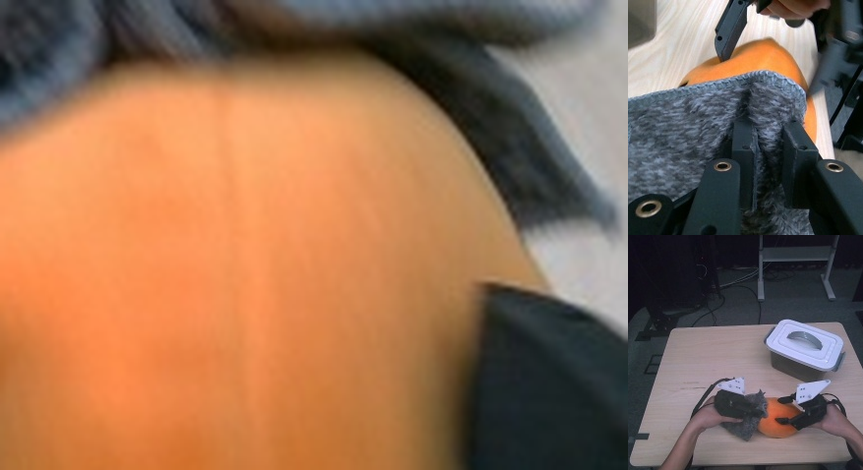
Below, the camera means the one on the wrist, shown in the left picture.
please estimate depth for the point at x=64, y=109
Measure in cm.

About 10.1 centimetres.

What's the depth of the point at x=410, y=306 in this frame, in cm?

Approximately 9.2 centimetres.

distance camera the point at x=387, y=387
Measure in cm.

Around 8.8 centimetres.

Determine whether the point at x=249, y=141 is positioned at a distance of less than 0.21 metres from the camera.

Yes.

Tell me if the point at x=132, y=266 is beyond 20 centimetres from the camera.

No.

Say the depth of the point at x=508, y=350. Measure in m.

Approximately 0.089 metres.

